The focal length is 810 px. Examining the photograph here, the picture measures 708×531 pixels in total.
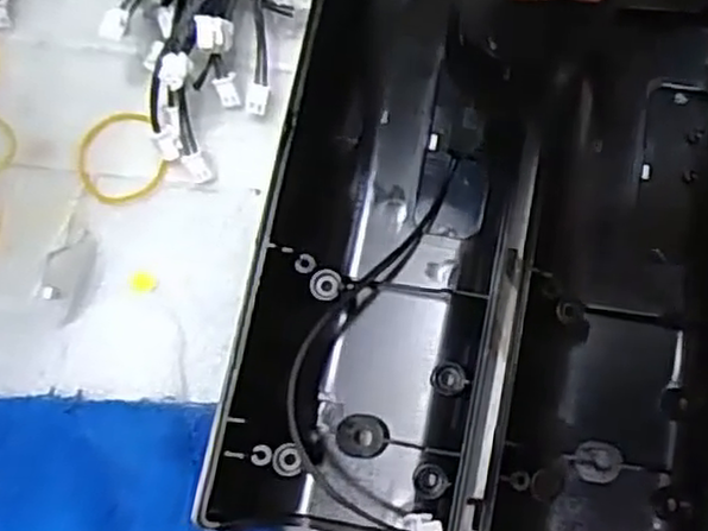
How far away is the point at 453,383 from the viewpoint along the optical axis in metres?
0.239

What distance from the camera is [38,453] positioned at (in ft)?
0.823

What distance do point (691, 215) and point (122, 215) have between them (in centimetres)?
18.3

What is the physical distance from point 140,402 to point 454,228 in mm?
107

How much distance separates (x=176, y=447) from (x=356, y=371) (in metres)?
0.056

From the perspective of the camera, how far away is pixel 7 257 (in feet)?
0.907

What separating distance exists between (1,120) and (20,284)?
2.23 inches

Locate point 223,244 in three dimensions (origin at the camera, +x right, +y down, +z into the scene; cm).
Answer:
(-4.0, -0.7, 27.1)

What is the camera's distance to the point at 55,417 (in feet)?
0.831

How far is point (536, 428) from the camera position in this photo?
0.772 ft

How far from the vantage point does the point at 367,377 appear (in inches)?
10.08

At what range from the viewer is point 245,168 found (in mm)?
276

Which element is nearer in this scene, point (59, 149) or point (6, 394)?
point (6, 394)

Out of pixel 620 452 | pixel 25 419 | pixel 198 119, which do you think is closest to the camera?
pixel 620 452

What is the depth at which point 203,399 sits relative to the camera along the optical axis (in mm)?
253

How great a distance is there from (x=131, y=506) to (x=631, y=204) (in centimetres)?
17.6

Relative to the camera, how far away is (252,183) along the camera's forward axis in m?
0.275

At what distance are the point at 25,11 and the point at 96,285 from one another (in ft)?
0.326

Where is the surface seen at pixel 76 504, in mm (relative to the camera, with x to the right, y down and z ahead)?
(-77, 68, 249)

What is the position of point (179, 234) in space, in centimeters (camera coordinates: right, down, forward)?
(-5.4, -1.0, 27.4)

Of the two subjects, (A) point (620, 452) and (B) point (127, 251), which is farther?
(B) point (127, 251)

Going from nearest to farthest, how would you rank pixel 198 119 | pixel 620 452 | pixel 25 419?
pixel 620 452 → pixel 25 419 → pixel 198 119
